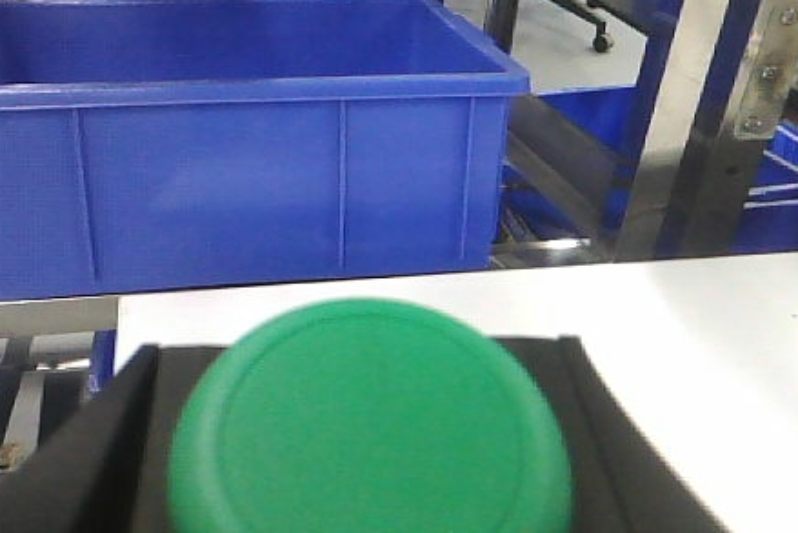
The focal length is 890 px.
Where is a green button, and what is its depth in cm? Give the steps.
Position in the image: (371, 468)
Edge pixels: (168, 473), (571, 473)
Size in pixels = 571 − 168 = 403 px
Actual size ≈ 3.7 cm
Distance = focal length × actual size / size in pixels = 890 × 3.7 / 403 = 8.2 cm
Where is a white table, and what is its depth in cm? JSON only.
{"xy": [780, 359], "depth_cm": 60.7}
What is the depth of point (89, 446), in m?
0.09
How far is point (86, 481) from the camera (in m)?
0.08
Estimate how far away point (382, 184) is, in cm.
69.6
